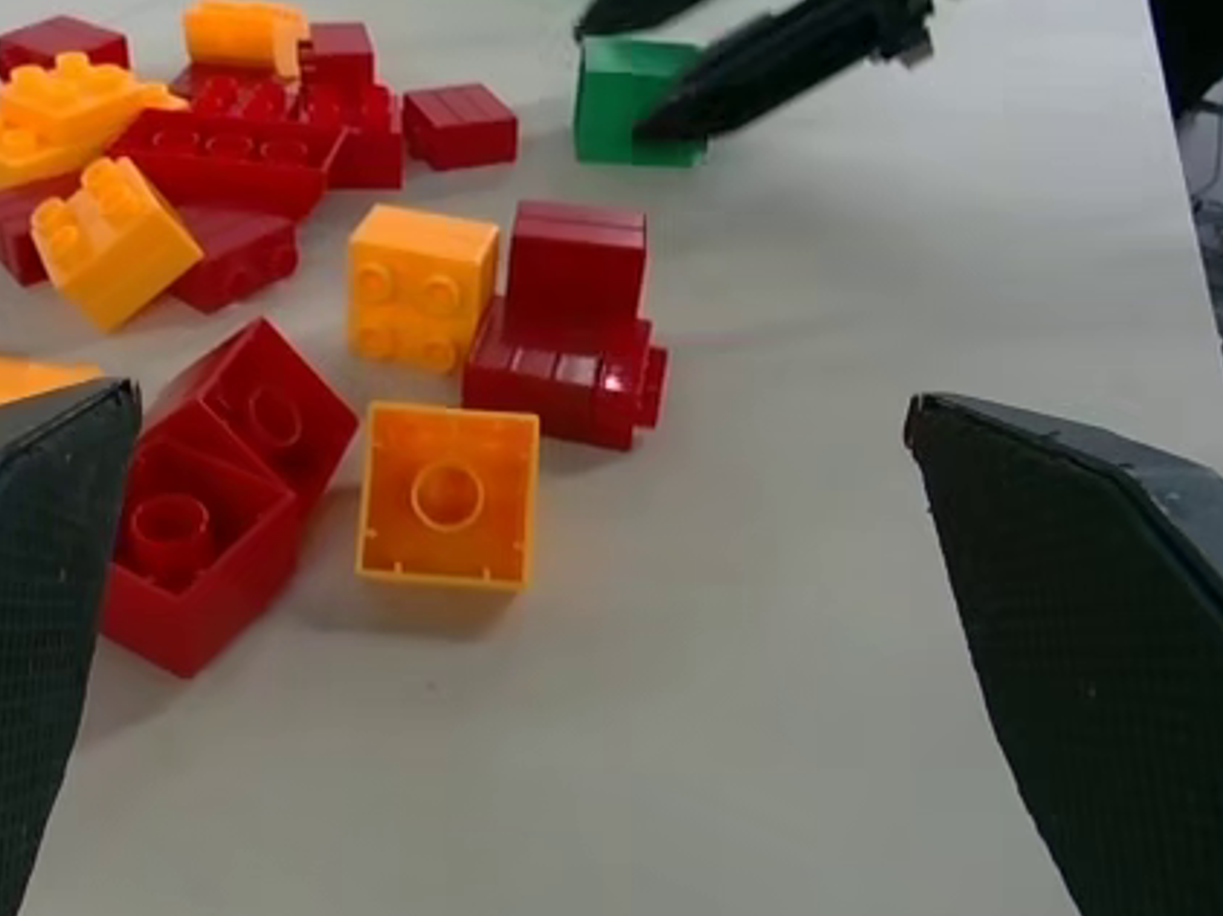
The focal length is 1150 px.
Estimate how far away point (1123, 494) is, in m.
0.074
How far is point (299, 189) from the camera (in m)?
0.296
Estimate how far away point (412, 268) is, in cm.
24.7
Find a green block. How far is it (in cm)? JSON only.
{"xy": [630, 73], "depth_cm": 34.1}
